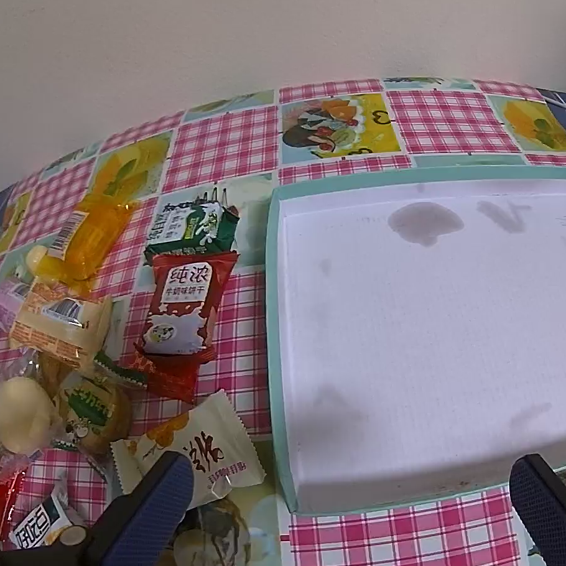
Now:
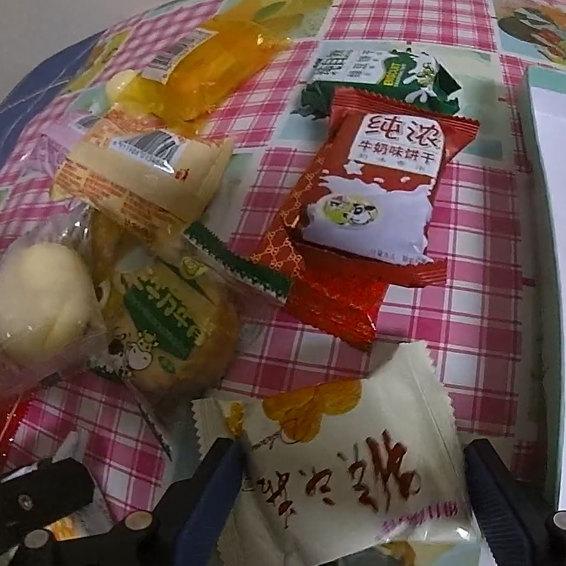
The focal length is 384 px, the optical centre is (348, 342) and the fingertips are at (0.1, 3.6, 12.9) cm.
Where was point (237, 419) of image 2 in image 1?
[134, 446]
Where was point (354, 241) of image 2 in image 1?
[166, 348]
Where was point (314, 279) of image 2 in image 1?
[160, 371]
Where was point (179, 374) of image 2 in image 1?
[102, 435]
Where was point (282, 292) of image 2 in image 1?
[144, 382]
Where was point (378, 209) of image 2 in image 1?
[174, 328]
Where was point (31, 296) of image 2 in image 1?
[15, 412]
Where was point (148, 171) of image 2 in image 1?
[66, 326]
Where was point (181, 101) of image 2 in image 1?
[76, 269]
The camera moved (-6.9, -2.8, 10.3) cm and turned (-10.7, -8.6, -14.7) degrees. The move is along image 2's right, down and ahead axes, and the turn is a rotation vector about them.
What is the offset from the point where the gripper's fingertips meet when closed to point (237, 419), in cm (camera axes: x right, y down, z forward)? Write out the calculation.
Same point in image 1: (134, 446)
Lens distortion: too large to triangulate
Depth by eye ≈ 11.1 cm
Right of the camera = (x - centre x) · depth / focal length = (237 - 348) · 11.1 / 384 = -3.2 cm
Down from the camera = (y - centre y) · depth / focal length = (419 - 342) · 11.1 / 384 = 2.2 cm
From the fingertips = (right, down, depth) - fingertips = (-3.2, 2.2, 11.1) - (0.1, 3.6, 12.9) = (-3.3, -1.4, -1.8) cm
Between the fingers? maybe
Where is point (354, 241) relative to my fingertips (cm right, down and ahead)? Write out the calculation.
Same point in image 1: (166, 348)
Lens distortion: too large to triangulate
Depth by eye ≈ 11.0 cm
Right of the camera = (x - centre x) · depth / focal length = (354 - 348) · 11.0 / 384 = 0.2 cm
Down from the camera = (y - centre y) · depth / focal length = (241 - 342) · 11.0 / 384 = -2.9 cm
From the fingertips = (right, down, depth) - fingertips = (0.2, -2.9, 11.0) - (0.1, 3.6, 12.9) = (0.1, -6.5, -1.9) cm
Between the fingers? no
